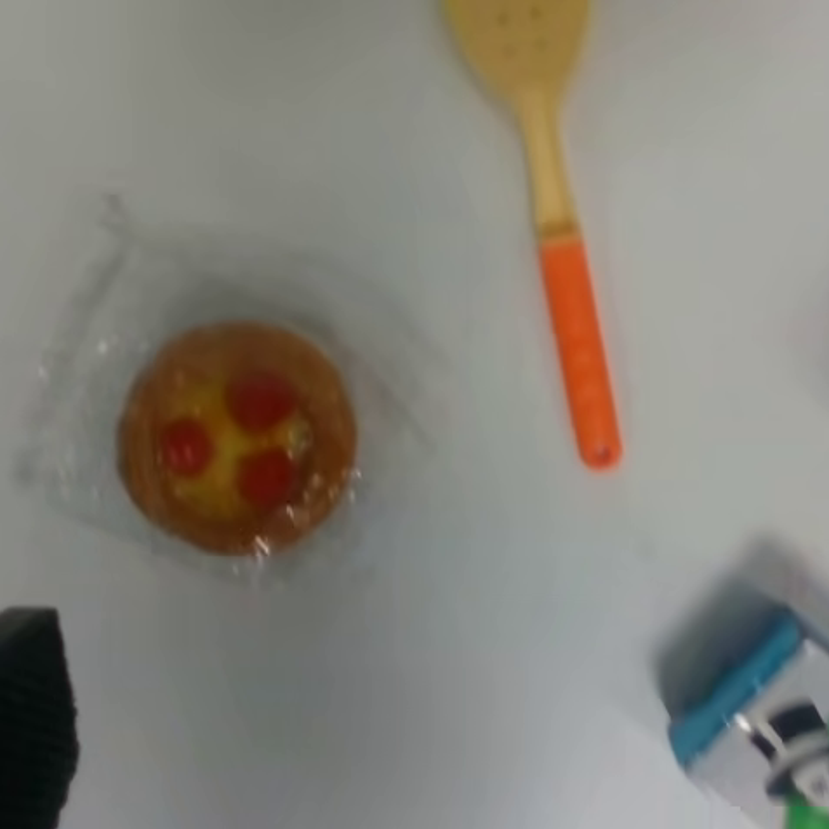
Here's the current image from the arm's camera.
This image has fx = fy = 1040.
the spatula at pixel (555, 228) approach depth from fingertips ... 21.4 cm
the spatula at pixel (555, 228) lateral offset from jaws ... 1.7 cm to the right
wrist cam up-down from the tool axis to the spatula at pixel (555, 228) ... 0.8 cm up
